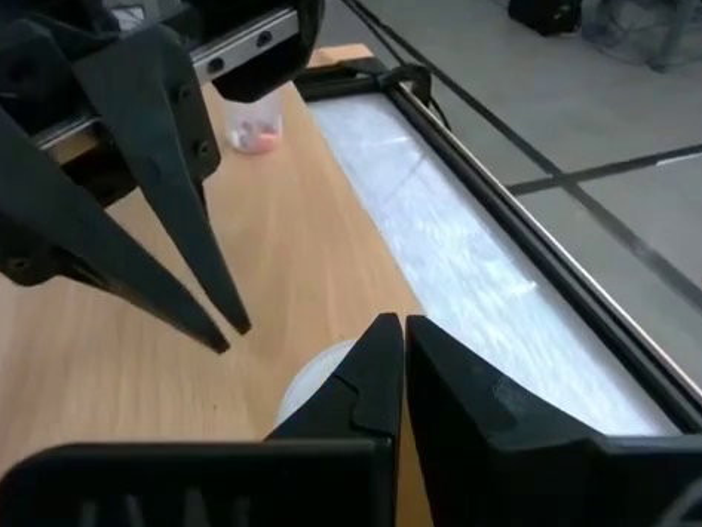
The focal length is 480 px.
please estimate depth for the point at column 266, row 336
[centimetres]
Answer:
Approx. 19.7 cm
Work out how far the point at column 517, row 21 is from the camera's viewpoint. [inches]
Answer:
Approx. 132.8 in
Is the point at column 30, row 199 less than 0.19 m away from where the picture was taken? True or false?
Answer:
True
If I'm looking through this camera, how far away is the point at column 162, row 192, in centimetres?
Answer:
Approx. 11.9 cm
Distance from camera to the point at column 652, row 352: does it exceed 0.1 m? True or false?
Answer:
True
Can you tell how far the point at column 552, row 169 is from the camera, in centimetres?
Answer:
Approx. 206.0 cm
